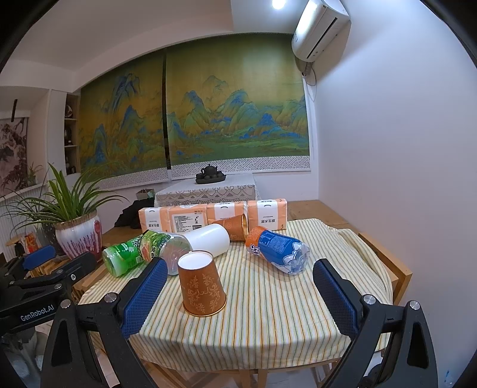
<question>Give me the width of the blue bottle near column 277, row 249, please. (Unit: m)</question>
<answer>About 0.058 meters across.</answer>
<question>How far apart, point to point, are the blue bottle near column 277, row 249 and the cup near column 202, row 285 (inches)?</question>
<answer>About 6.0 inches, straight-line.</answer>
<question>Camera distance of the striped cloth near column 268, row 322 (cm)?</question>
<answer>Around 22.2 centimeters.</answer>
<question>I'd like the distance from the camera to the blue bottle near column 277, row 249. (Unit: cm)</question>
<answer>I'd estimate 32.2 centimeters.</answer>
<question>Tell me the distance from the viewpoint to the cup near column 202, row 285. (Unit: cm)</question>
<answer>Somewhere near 23.2 centimeters.</answer>
